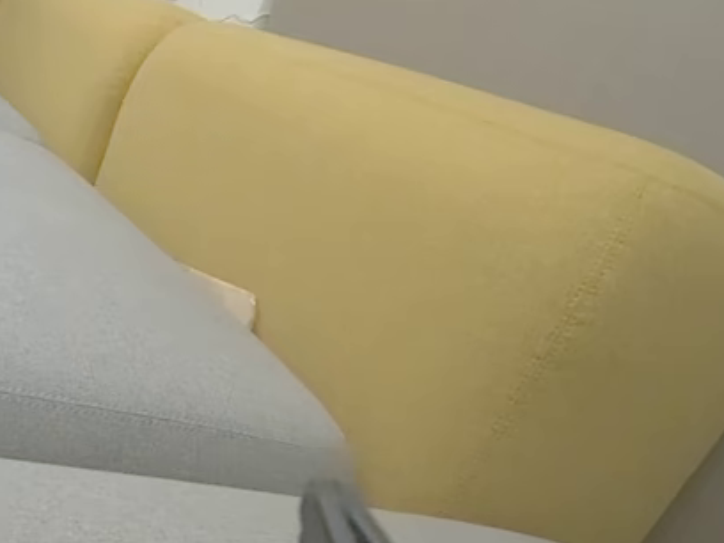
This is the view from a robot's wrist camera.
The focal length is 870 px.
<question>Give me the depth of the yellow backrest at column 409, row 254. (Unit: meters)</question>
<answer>0.936 meters</answer>
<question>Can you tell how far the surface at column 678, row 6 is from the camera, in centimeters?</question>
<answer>120.7 centimeters</answer>
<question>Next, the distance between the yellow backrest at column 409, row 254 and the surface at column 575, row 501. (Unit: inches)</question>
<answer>11.4 inches</answer>
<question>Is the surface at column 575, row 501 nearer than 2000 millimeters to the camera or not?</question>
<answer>yep</answer>
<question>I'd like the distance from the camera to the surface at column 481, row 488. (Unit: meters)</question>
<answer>0.825 meters</answer>
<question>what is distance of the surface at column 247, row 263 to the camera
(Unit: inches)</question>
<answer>45.6 inches</answer>
